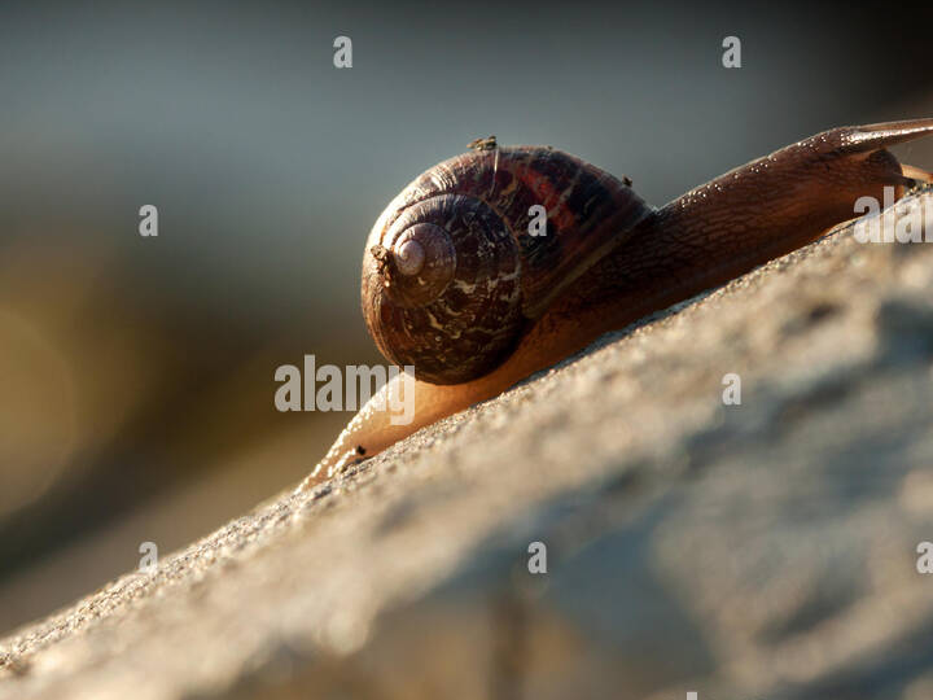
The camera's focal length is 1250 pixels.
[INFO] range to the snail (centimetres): 12.9
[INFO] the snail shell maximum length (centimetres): 2.9
